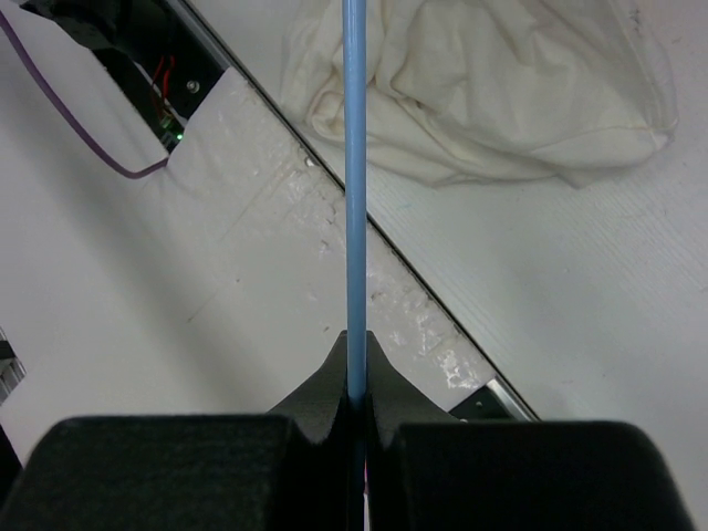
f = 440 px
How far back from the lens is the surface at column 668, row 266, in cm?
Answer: 33.2
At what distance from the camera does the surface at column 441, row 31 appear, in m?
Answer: 0.309
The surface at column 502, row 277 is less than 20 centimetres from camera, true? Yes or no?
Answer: no
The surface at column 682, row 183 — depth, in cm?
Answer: 32.7
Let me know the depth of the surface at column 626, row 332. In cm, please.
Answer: 34.3
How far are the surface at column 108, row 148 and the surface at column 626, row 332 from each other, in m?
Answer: 0.592
